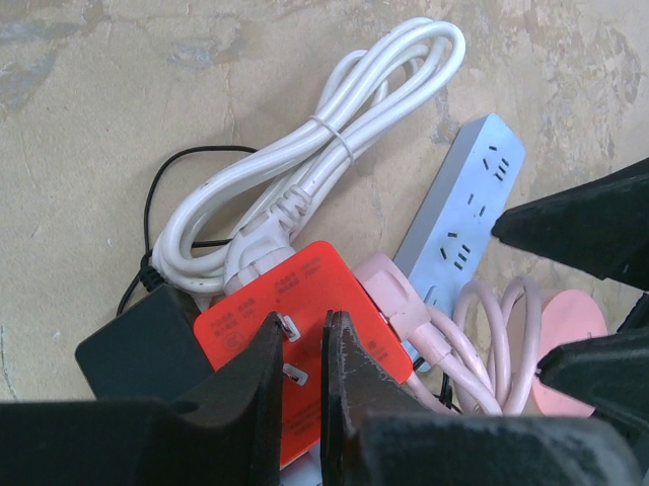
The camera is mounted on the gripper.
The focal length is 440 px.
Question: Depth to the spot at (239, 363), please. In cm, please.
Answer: Approximately 9.9 centimetres

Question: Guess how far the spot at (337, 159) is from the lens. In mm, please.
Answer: Approximately 195 millimetres

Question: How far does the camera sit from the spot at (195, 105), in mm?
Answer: Approximately 222 millimetres

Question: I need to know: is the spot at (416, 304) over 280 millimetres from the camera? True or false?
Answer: False

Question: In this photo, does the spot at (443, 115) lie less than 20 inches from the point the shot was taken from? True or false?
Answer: True

